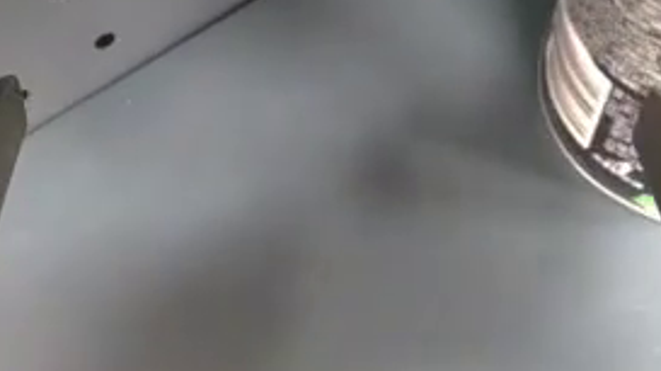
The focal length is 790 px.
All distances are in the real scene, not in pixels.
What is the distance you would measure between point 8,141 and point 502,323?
107 mm

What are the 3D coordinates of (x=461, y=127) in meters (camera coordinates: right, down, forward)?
(0.030, -0.014, 0.187)

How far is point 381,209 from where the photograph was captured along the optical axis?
7.17 inches

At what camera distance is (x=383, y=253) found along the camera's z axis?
0.179 m

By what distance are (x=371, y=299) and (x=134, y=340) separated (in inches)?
2.10

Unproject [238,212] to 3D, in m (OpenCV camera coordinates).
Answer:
(-0.021, 0.006, 0.184)

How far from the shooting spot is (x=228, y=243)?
0.181 meters

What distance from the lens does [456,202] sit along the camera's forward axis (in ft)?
0.596

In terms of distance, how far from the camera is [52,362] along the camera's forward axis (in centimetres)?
17.4

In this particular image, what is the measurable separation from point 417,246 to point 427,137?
26 millimetres

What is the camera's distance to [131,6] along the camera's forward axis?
0.181 m

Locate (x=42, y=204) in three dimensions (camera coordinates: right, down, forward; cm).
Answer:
(-7.0, 0.5, 18.8)

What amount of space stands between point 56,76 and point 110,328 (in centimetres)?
6.2

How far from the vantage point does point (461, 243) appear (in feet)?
0.586

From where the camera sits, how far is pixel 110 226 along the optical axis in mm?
185

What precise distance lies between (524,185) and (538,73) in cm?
2.6

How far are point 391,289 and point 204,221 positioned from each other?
45mm

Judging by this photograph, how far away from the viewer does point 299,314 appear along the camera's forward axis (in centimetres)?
17.5
